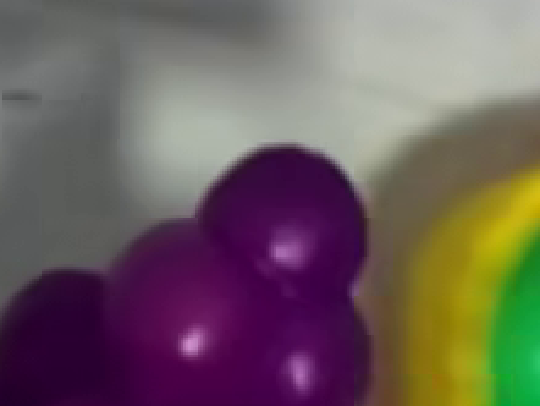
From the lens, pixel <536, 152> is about 0.369 m away.
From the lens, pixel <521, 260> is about 0.313 m away.
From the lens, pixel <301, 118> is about 0.351 m away.
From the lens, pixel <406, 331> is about 0.339 m away.
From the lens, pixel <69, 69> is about 0.335 m away.
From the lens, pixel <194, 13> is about 0.344 m away.
